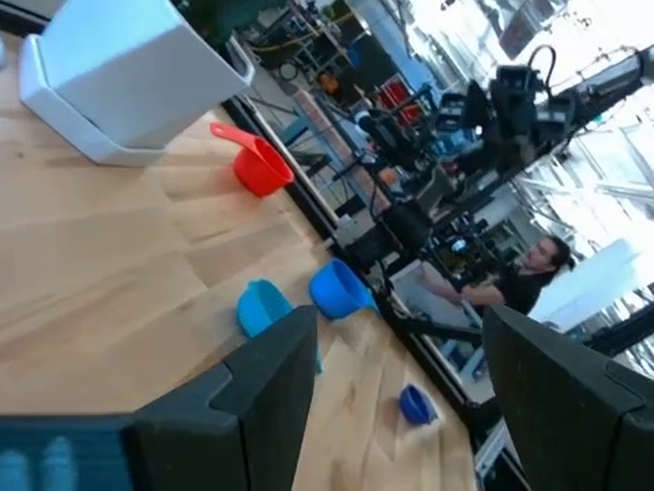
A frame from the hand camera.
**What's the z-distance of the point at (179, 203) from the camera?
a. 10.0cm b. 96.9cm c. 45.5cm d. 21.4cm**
c

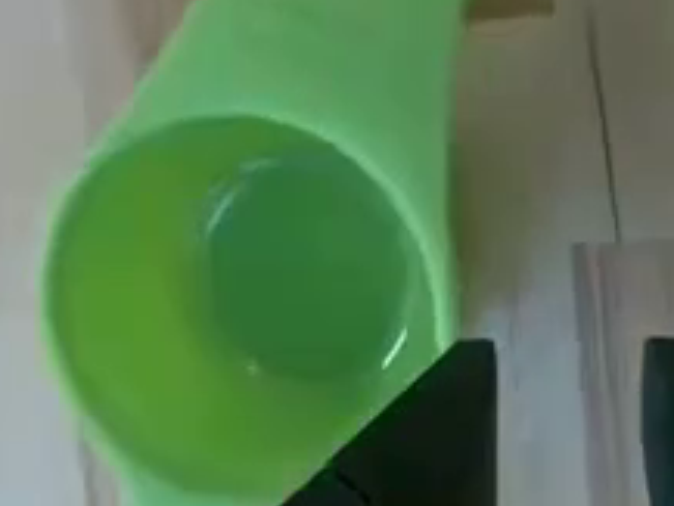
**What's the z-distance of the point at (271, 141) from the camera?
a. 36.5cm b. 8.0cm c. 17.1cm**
c

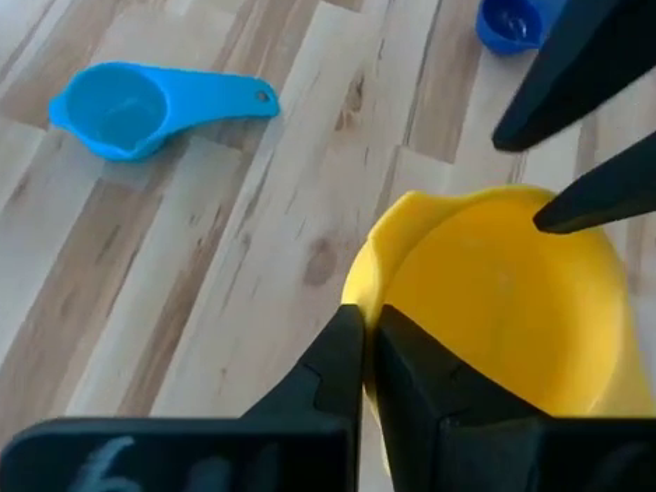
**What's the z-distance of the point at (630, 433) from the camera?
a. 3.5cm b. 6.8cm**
a

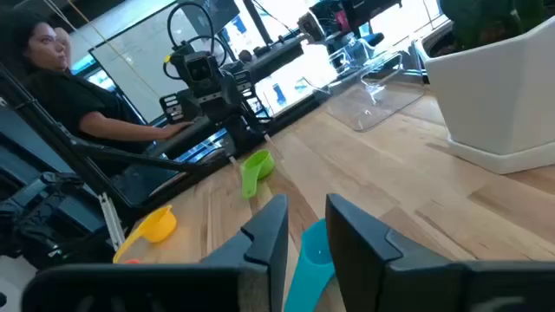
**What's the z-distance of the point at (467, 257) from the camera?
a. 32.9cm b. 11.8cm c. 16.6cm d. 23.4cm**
d

